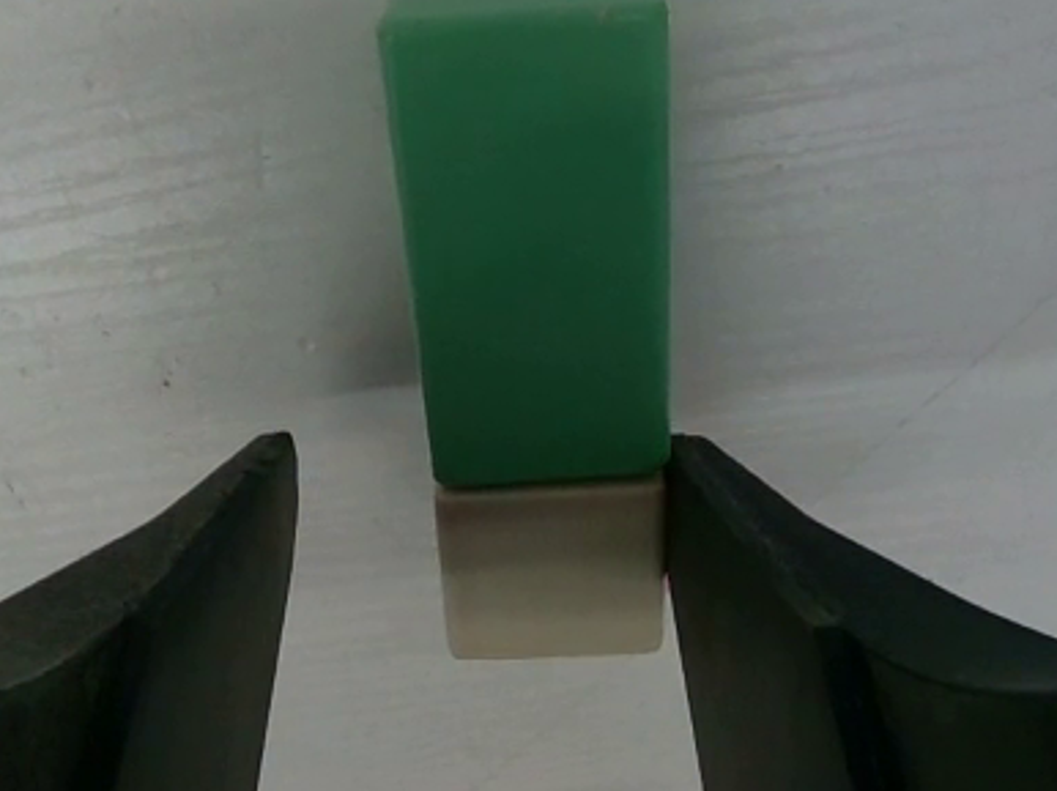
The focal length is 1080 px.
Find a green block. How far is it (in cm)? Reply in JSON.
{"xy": [524, 61], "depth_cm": 10.9}
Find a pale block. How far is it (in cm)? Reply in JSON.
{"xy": [549, 567], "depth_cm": 14.0}
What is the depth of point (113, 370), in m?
0.16
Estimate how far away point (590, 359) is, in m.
0.13
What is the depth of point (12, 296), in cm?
15.4
